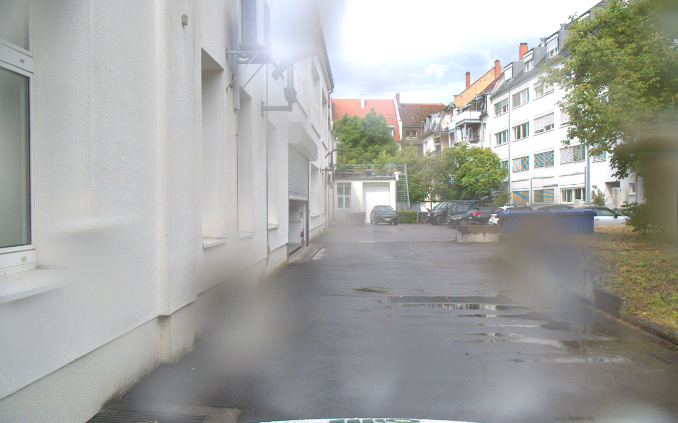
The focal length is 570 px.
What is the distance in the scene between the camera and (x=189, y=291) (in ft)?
19.2

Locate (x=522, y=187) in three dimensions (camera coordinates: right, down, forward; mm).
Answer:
(17013, -1857, 54568)

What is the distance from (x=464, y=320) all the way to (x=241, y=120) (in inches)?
193

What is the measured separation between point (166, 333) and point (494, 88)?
204 ft

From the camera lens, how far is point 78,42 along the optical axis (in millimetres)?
3957

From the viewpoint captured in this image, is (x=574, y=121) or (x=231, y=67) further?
(x=574, y=121)

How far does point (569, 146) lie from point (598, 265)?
413 cm

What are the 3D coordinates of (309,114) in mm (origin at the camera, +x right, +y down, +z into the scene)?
(-1381, -3568, 22728)

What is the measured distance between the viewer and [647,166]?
974 centimetres

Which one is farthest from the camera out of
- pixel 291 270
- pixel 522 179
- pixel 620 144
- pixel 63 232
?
pixel 522 179

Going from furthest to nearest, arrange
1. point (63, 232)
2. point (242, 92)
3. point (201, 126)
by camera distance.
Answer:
point (242, 92) > point (201, 126) > point (63, 232)

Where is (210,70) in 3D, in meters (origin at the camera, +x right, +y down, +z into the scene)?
(-1.87, -1.82, 7.93)

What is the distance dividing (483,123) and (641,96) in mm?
55443

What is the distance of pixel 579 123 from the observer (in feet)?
41.5

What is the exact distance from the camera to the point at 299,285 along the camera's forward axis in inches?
453

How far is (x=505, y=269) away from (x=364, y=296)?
484cm

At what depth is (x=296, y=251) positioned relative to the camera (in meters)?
19.5

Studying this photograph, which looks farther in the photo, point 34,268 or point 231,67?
point 231,67

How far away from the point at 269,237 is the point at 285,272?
55.7 inches

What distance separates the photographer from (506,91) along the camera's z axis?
58364 mm

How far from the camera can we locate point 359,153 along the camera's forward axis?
79397 mm

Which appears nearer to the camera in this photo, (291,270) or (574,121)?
(574,121)

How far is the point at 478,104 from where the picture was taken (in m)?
67.7
